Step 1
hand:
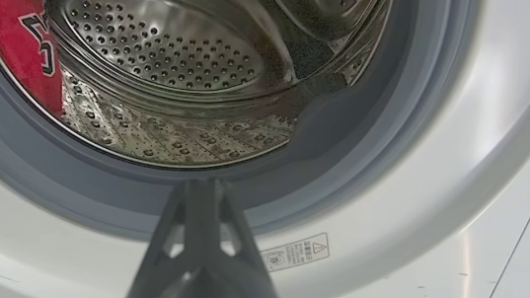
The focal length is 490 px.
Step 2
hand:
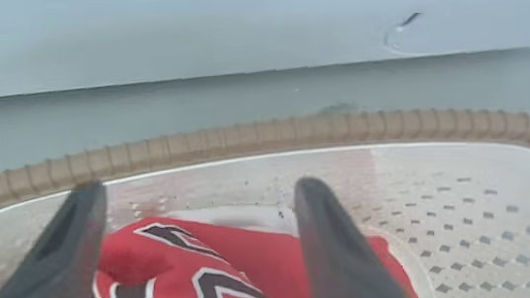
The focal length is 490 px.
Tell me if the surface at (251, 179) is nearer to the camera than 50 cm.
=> yes
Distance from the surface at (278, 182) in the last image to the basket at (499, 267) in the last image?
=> 14.8 cm
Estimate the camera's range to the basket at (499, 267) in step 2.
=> 28.0 cm
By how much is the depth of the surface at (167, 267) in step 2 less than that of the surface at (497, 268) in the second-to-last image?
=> 18.8 cm
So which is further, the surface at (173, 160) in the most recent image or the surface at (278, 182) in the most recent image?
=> the surface at (278, 182) in the most recent image
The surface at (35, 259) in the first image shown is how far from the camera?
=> 38.5 cm
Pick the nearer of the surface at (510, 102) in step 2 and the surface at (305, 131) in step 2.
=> the surface at (305, 131) in step 2
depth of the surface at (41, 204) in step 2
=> 17.8 cm
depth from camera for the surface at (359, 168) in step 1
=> 34.8 cm
